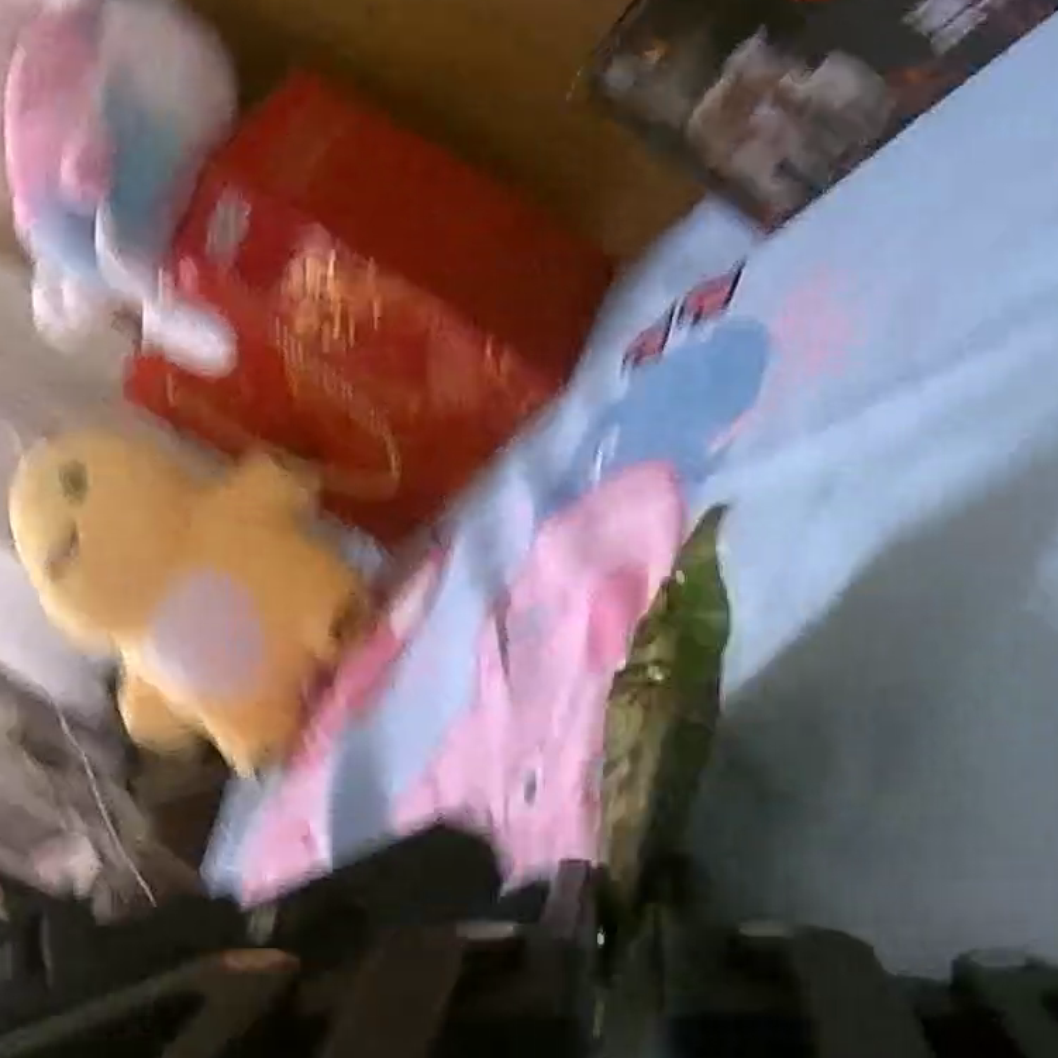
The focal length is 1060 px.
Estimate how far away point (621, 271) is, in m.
0.490
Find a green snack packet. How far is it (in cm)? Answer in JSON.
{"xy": [667, 669], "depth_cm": 13.5}
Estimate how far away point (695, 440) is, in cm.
27.7
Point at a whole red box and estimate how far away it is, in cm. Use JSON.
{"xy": [368, 310], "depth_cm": 45.2}
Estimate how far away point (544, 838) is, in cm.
23.6
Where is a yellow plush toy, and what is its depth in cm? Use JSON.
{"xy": [171, 578], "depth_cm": 51.9}
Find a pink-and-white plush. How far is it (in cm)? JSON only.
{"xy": [114, 141], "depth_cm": 38.2}
